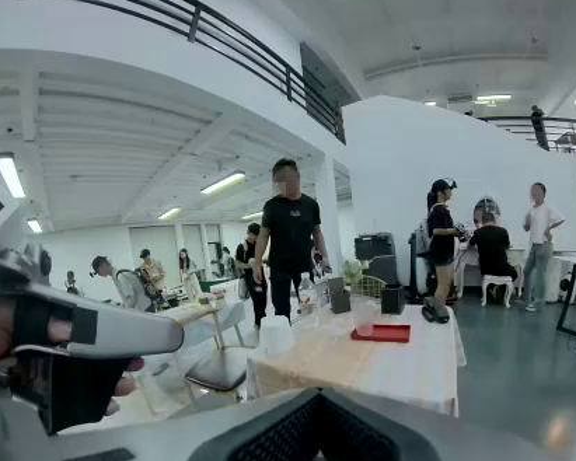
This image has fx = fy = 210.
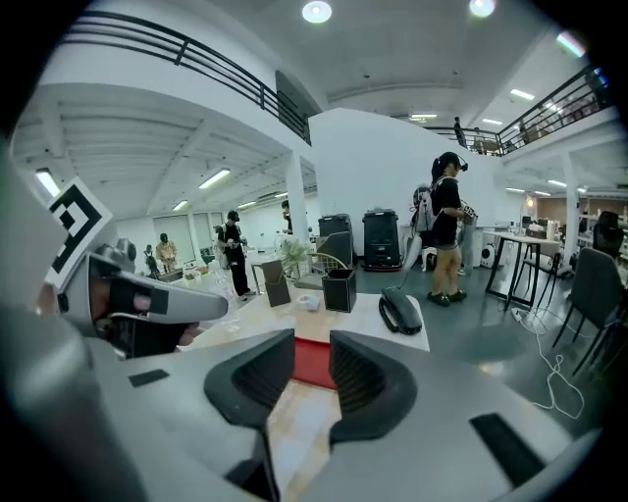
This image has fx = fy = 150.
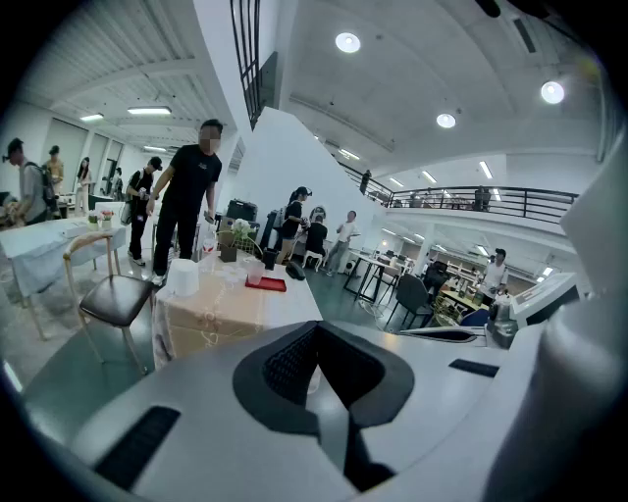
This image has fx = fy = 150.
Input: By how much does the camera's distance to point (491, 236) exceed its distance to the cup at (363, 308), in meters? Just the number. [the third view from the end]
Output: 1.33
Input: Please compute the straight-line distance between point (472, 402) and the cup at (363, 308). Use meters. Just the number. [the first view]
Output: 1.07
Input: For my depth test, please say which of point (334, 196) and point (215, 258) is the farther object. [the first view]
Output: point (215, 258)
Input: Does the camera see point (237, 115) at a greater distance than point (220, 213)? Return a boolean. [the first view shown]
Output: false
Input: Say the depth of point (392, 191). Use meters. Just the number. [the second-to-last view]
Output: 2.57
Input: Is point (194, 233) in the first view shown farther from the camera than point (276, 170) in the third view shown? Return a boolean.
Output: true
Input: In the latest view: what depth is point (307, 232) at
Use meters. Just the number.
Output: 3.49
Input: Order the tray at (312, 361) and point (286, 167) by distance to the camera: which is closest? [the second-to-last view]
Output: tray at (312, 361)
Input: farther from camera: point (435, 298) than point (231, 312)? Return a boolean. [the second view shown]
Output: true
